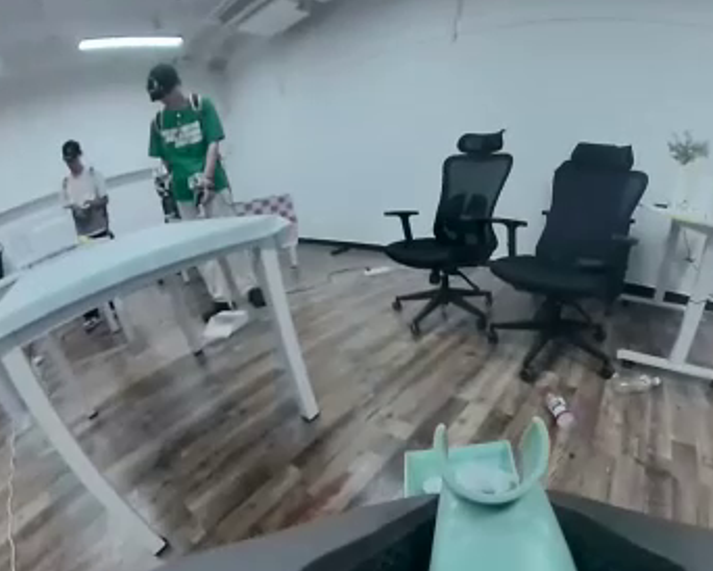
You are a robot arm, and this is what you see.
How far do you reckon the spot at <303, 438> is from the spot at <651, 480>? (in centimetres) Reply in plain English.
A string stretched from the spot at <303, 438> to the spot at <651, 480> would measure 123.4 centimetres.

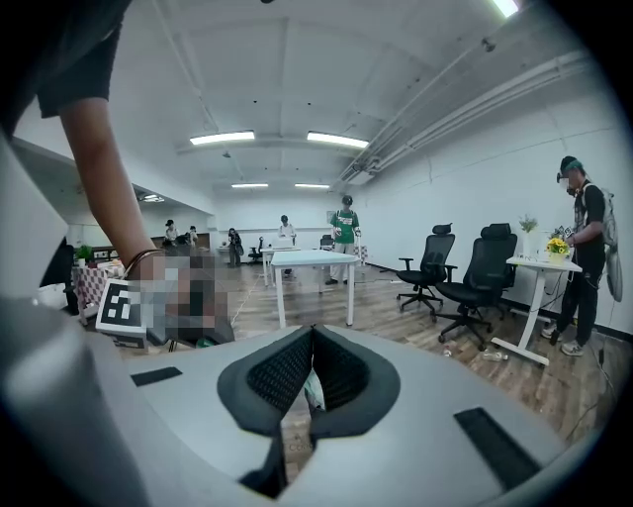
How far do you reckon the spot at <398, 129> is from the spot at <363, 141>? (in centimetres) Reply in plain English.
A string stretched from the spot at <398, 129> to the spot at <363, 141> would measure 96.1 centimetres.

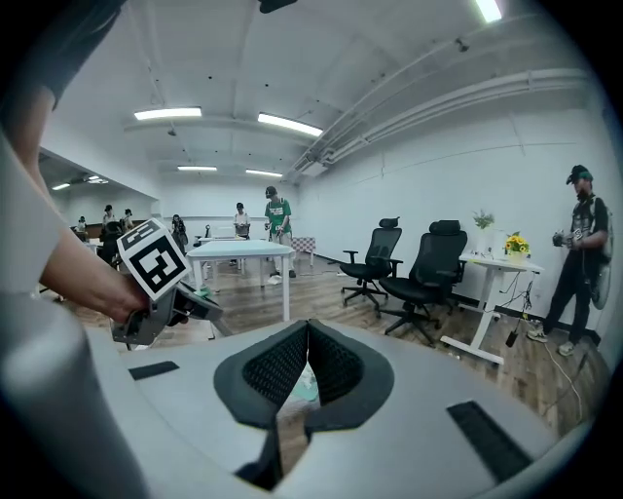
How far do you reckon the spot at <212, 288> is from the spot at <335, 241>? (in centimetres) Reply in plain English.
A string stretched from the spot at <212, 288> to the spot at <335, 241> would measure 329.4 centimetres.

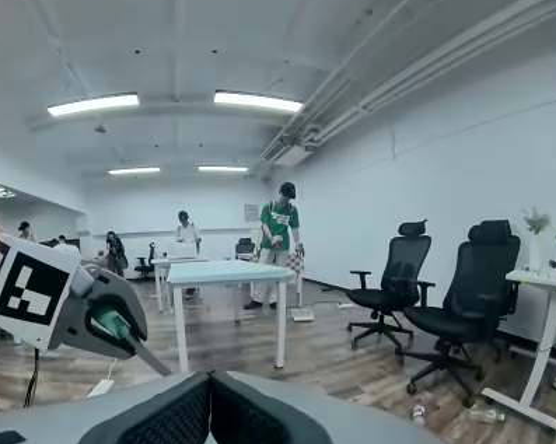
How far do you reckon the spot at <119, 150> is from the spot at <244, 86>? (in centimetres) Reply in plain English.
A string stretched from the spot at <119, 150> to the spot at <244, 86> would measure 288.7 centimetres.

